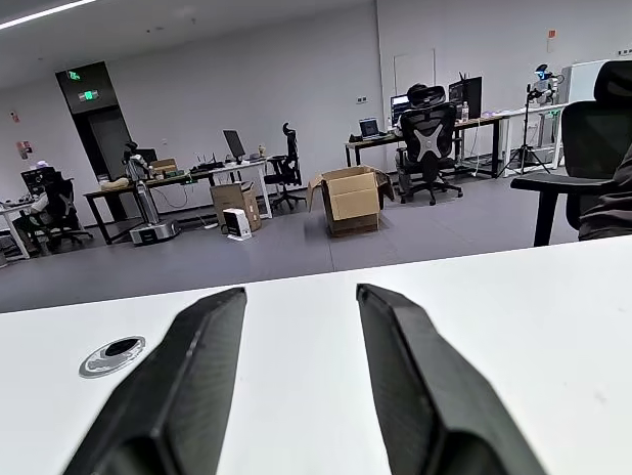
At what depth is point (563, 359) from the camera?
0.680 ft

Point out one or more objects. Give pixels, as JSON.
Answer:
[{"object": "ceiling light strip", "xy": [50, 10]}]

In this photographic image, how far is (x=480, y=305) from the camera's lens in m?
0.276

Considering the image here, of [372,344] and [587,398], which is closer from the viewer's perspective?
[372,344]

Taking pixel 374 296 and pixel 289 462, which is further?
pixel 289 462

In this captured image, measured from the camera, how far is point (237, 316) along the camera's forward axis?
0.297 ft

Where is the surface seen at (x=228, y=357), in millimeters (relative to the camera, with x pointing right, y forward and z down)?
(-23, 81, 32)

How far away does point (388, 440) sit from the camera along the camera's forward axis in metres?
0.067

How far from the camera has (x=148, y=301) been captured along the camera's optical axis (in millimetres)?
382

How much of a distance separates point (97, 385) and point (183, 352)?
0.873ft

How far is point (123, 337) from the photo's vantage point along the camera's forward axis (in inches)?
12.38

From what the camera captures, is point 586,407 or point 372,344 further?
point 586,407

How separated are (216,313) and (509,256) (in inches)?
14.52

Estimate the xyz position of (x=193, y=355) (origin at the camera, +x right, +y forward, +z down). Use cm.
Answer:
(-2.5, 6.1, 2.4)

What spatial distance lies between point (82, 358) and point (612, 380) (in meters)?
0.424

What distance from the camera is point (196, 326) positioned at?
0.223ft

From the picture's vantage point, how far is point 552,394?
184 millimetres

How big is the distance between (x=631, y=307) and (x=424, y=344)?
0.949ft
